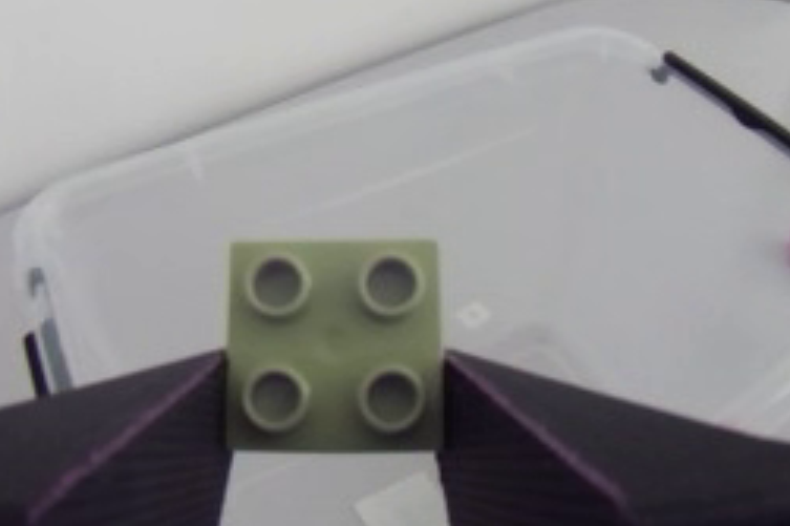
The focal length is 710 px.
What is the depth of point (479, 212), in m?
0.33
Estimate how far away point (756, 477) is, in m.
0.04
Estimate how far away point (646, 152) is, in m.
0.32
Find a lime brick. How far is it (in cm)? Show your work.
Location: (335, 338)
Edge pixels: (225, 346), (442, 346)
Span in pixels = 442 − 225 = 217 px
Actual span ≈ 3.0 cm
Depth = focal length × actual span ÷ span in pixels = 710 × 3.0 ÷ 217 = 9.8 cm
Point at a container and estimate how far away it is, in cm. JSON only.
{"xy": [114, 212], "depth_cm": 24.5}
